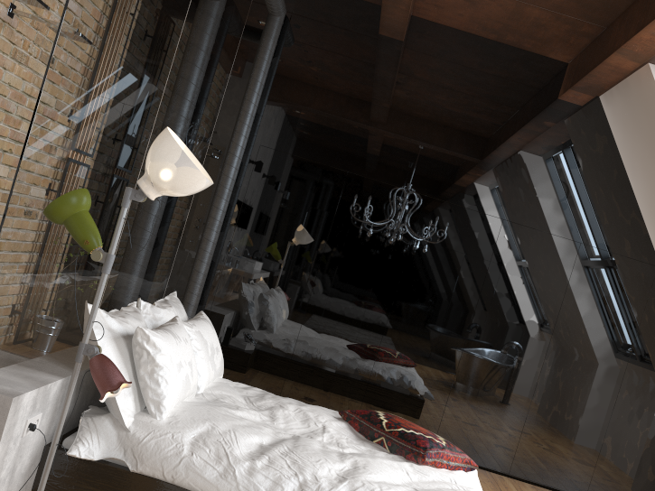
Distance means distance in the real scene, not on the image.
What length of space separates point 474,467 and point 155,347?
190 centimetres

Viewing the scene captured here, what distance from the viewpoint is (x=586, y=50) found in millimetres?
5947

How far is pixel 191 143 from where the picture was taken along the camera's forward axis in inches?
205

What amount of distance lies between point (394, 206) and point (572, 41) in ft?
6.04

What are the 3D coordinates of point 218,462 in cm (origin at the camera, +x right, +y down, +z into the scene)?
(-46, 92, 335)

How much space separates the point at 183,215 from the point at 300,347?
162cm

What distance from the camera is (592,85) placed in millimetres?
5885

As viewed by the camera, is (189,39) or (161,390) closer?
(161,390)

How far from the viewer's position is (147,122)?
4159 millimetres

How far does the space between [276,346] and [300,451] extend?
2.93m

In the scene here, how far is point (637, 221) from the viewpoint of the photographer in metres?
6.46

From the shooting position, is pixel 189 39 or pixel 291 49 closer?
pixel 189 39

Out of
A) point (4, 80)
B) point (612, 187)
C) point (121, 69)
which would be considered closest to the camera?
point (121, 69)

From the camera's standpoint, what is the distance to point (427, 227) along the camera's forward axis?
6.52 m

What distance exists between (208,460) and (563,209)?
4137 mm

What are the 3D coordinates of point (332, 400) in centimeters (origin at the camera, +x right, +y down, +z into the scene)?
(4, 127, 651)

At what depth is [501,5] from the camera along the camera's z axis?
5.75 meters

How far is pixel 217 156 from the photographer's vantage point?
6.59 meters

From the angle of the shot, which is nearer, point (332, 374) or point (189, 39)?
point (189, 39)

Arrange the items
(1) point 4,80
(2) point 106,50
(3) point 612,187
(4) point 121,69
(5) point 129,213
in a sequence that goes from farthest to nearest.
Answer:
(3) point 612,187 → (1) point 4,80 → (5) point 129,213 → (4) point 121,69 → (2) point 106,50

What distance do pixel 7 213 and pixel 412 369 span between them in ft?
13.8

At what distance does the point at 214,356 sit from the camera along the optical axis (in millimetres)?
4541

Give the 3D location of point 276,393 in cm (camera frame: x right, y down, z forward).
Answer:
(-41, 121, 653)
